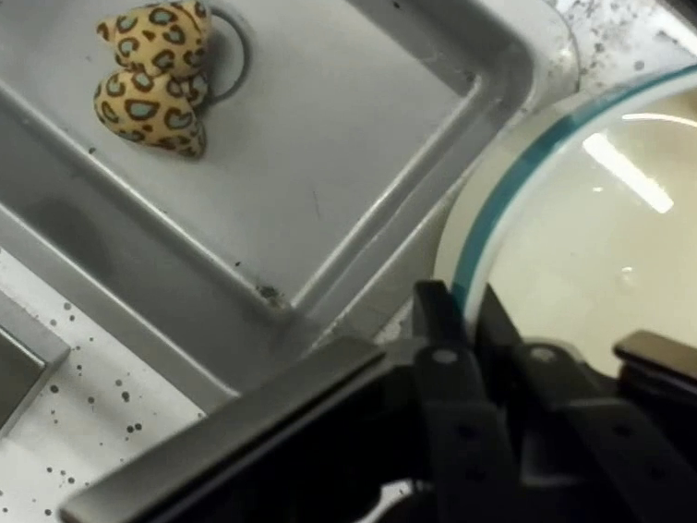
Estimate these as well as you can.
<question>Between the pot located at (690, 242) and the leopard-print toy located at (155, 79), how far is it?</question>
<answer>8.4 in</answer>
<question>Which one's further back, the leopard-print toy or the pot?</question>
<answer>the leopard-print toy</answer>
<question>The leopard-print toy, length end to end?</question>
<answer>2.3 in</answer>
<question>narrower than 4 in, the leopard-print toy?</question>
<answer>yes</answer>
